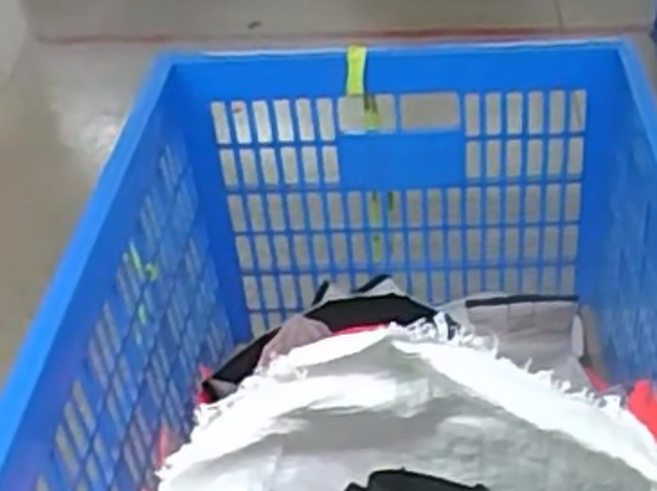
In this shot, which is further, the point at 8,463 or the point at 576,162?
the point at 576,162

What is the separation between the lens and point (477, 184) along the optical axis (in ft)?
4.560

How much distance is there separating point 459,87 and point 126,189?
44.2cm

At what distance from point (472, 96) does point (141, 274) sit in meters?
0.476

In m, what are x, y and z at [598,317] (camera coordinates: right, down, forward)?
(0.375, 0.099, 1.386)

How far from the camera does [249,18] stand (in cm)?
253.1

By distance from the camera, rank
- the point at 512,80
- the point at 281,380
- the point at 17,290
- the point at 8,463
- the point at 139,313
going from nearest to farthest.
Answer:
the point at 281,380, the point at 8,463, the point at 139,313, the point at 512,80, the point at 17,290

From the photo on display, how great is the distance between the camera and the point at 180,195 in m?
1.315

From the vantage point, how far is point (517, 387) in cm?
59.1

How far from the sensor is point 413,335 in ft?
2.006

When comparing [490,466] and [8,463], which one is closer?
[490,466]

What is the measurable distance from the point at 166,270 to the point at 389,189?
338 millimetres

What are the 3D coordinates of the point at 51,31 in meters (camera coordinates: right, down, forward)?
(-0.666, -0.514, 2.629)

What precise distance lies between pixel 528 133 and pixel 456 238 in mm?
193

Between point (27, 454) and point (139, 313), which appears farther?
point (139, 313)

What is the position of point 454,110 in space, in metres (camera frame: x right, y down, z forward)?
(0.163, -0.173, 1.325)

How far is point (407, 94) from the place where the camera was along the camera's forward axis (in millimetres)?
1326

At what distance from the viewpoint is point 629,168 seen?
1.346 m

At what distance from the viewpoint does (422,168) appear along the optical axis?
4.506 ft

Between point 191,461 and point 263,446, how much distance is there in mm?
56

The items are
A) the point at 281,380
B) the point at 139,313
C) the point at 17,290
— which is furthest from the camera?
the point at 17,290

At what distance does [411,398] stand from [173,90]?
29.13 inches

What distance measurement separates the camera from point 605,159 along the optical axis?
1.346 metres
